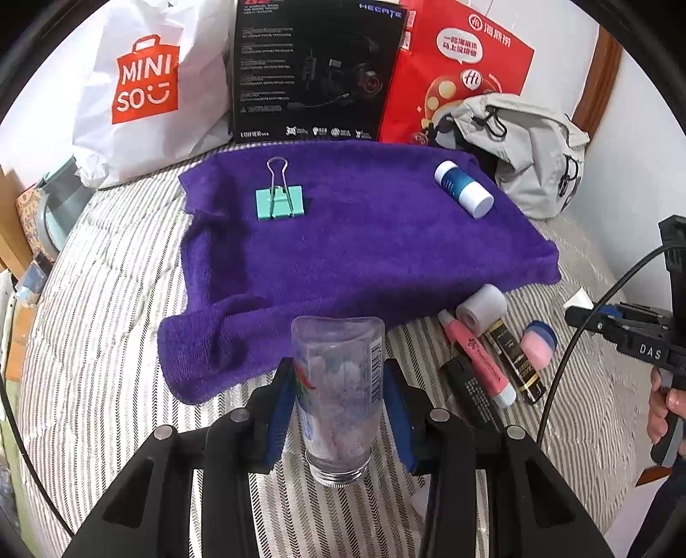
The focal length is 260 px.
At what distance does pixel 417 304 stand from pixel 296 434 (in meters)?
0.108

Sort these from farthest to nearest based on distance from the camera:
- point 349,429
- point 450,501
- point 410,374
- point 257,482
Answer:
point 410,374
point 257,482
point 349,429
point 450,501

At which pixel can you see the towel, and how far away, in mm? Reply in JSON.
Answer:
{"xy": [365, 241], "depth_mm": 219}

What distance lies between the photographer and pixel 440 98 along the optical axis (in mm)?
267

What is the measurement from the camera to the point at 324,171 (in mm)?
267

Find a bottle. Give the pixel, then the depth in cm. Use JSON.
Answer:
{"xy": [339, 386], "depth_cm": 9.0}

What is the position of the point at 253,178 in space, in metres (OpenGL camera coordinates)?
(-0.087, 0.121, -0.239)

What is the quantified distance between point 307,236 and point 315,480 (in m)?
0.178

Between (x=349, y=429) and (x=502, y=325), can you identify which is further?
(x=502, y=325)

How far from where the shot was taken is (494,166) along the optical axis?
327 millimetres

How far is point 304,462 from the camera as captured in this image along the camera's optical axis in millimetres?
125

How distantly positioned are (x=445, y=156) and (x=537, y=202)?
0.157 meters

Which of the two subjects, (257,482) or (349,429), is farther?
(257,482)

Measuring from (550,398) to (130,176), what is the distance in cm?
52.1

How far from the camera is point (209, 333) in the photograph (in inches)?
4.66

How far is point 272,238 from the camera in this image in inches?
8.11

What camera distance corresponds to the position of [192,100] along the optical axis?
20.1 cm

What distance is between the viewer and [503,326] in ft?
0.599

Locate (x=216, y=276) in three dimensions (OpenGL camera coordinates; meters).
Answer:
(-0.074, 0.013, -0.147)
